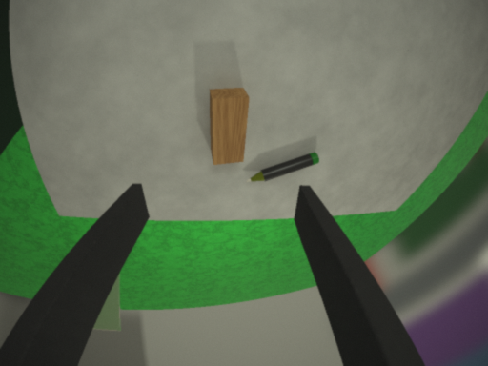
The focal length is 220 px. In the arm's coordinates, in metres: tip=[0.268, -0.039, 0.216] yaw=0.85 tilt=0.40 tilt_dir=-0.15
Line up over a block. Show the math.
Block: pixel (228, 124)
Where the gripper would land: (198, 88)
Offset right in the image ≈ 0.026 m
Offset up in the image ≈ -0.033 m
Image right, in the arm's axes = (cos(yaw), sin(yaw)) = (cos(0.85), sin(0.85)) = (0.660, 0.751)
Image up, in the arm's axes = (-sin(yaw), cos(yaw)) = (-0.751, 0.660)
Move = offset right * image right + offset up * image up = 0.026 * (0.660, 0.751) + (-0.033) * (-0.751, 0.660) = (0.042, -0.002) m
Goal = tip + move = (0.268, -0.039) + (0.042, -0.002) = (0.310, -0.041) m
Length of the move = sqrt(0.042^2 + (-0.002)^2) = 0.042 m
Lined up before the move (within 0.02 m)? 0.042 >= 0.02, so no
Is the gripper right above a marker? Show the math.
Marker: pixel (286, 168)
Where the gripper would land: (198, 88)
Offset right in the image ≈ 0.107 m
Offset up in the image ≈ -0.119 m
Image right, in the arm's axes = (cos(yaw), sin(yaw)) = (cos(0.85), sin(0.85)) = (0.660, 0.751)
Image up, in the arm's axes = (-sin(yaw), cos(yaw)) = (-0.751, 0.660)
Move = offset right * image right + offset up * image up = 0.107 * (0.660, 0.751) + (-0.119) * (-0.751, 0.660) = (0.160, 0.002) m
Goal = tip + move = (0.268, -0.039) + (0.160, 0.002) = (0.428, -0.037) m
Length of the move = sqrt(0.160^2 + 0.002^2) = 0.160 m
Lined up (within 0.02 m)? 0.160 >= 0.02, so no
